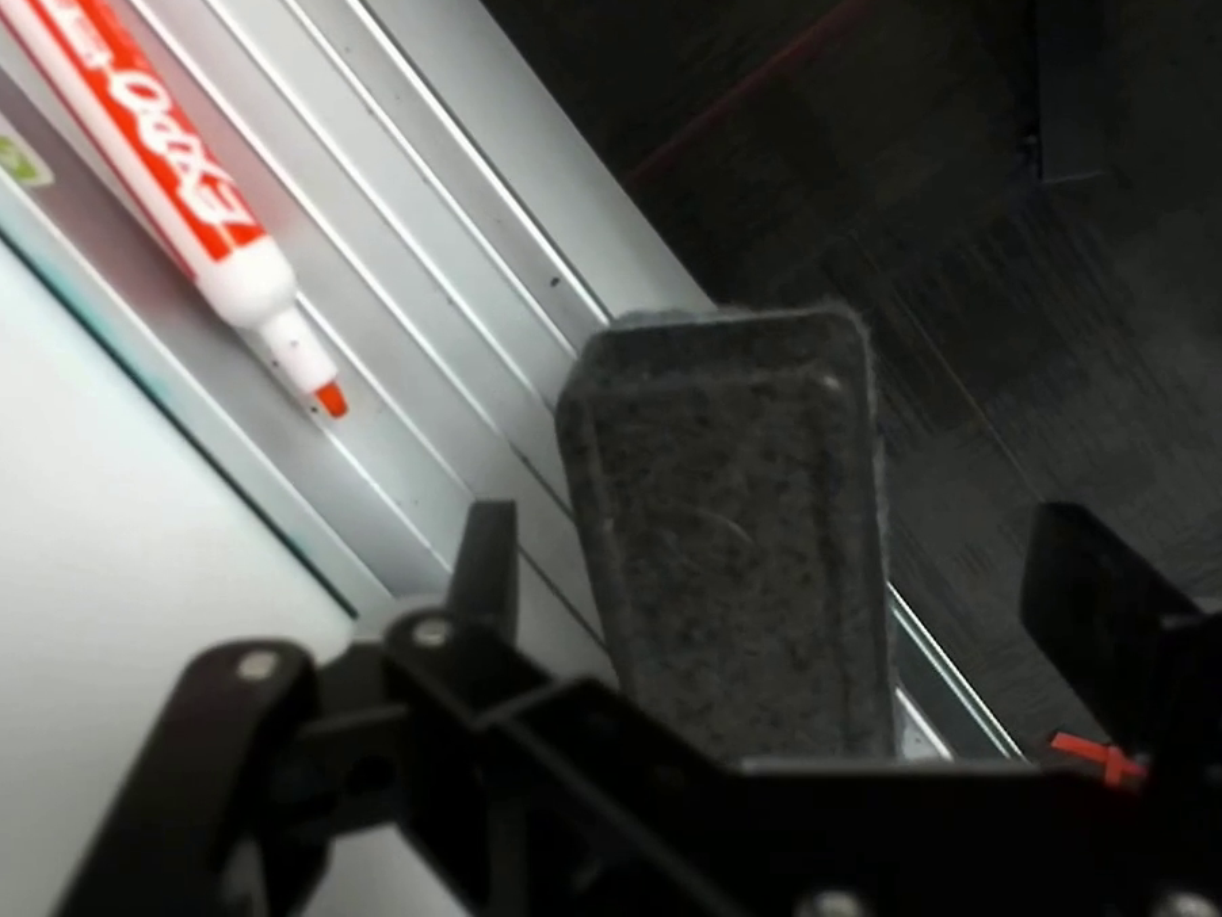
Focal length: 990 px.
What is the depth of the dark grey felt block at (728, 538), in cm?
17.0
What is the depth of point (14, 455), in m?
0.151
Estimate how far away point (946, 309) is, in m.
1.266
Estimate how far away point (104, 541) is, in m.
0.156
